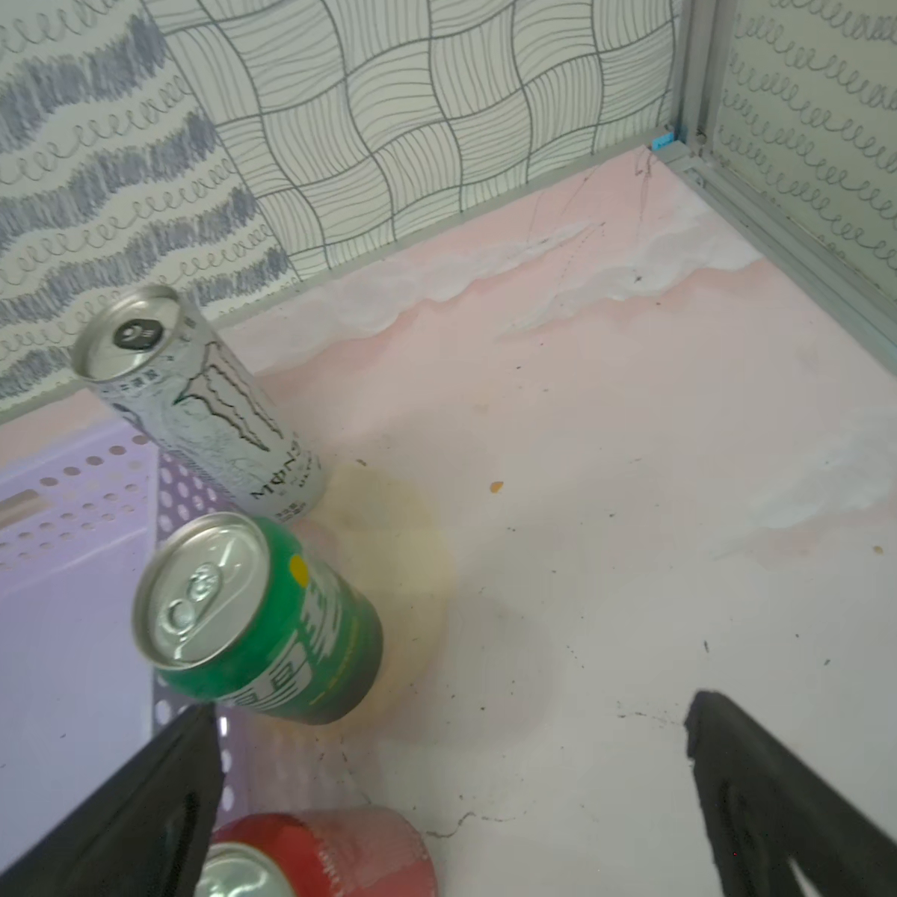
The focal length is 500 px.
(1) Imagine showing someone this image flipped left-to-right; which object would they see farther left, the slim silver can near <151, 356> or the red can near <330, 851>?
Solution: the red can
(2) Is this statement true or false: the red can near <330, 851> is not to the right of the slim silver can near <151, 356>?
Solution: false
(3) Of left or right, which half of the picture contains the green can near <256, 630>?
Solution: left
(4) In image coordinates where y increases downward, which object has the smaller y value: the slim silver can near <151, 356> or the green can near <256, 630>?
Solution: the slim silver can
